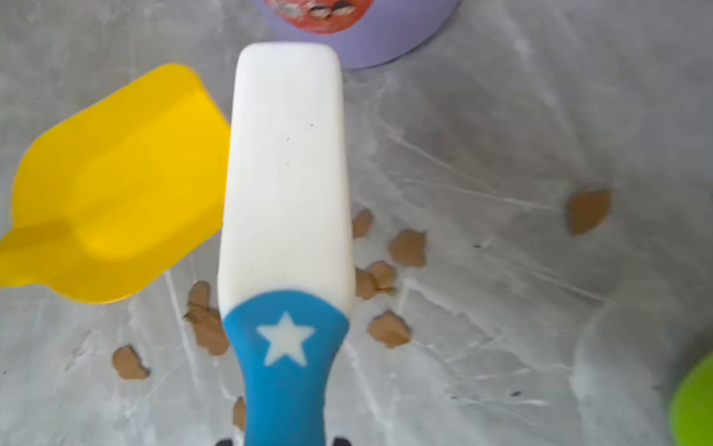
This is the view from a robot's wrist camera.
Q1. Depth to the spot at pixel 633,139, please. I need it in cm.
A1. 29.6 cm

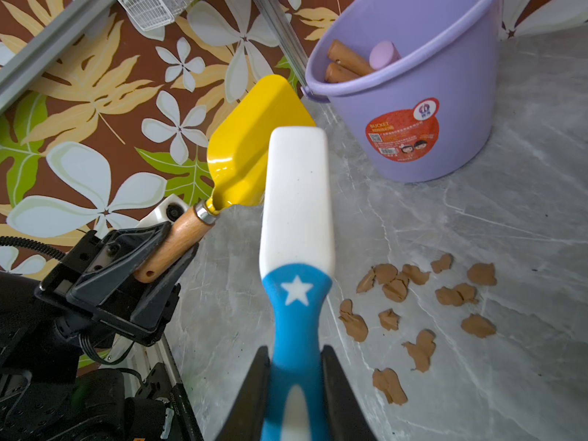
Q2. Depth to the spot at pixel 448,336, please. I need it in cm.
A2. 24.4 cm

